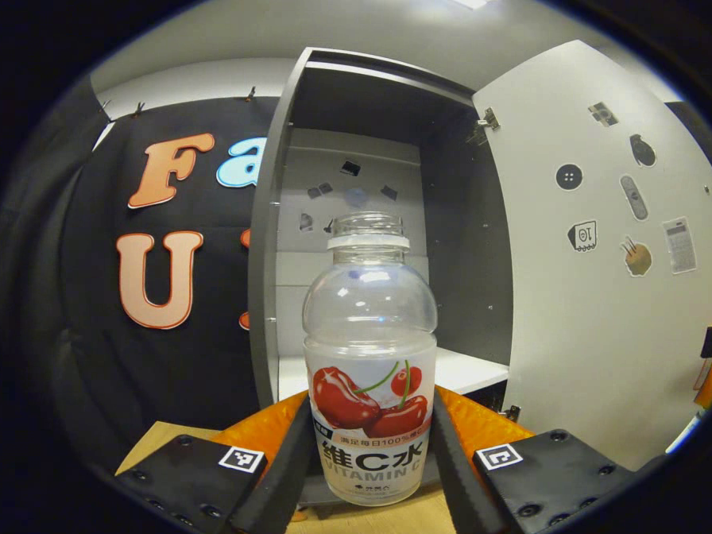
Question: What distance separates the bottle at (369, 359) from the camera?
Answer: Approx. 8.9 cm

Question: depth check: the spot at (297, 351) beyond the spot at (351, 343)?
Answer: Yep

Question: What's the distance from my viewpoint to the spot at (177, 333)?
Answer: Approx. 56.5 cm

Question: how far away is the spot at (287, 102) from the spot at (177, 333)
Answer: Approx. 67.5 cm

